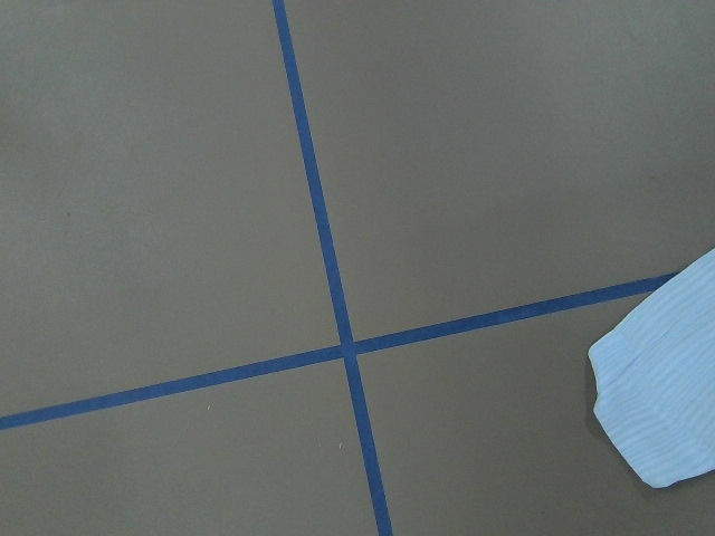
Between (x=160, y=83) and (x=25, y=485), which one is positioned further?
(x=160, y=83)

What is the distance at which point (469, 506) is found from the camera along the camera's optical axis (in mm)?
366

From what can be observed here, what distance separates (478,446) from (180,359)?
0.767ft

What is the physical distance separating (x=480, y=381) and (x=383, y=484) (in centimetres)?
10.2

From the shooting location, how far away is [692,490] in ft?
1.167

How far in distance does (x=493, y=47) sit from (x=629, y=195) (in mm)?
162

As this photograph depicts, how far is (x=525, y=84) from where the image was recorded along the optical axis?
0.419 meters

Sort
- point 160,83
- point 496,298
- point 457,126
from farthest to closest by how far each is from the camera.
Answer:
point 160,83 → point 457,126 → point 496,298

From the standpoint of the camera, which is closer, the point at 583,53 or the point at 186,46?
the point at 583,53

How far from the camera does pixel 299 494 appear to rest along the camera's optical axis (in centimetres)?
37.8

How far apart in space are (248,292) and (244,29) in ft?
0.757

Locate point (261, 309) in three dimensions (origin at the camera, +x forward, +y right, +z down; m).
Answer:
(0.405, -0.075, 0.030)

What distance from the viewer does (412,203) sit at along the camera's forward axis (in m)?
0.410

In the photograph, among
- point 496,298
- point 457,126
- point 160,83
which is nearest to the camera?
point 496,298

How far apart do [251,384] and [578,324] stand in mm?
247

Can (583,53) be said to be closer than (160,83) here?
Yes

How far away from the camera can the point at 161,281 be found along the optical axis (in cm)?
41.6

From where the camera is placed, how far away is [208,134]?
436 millimetres

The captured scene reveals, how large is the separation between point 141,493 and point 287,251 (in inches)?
8.33

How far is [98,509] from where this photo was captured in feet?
1.273

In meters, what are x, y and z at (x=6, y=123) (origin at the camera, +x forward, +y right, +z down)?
(0.455, -0.310, -0.130)

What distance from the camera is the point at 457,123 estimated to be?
0.418 meters

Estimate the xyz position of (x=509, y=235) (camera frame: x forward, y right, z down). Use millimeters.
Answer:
(399, 116, -28)
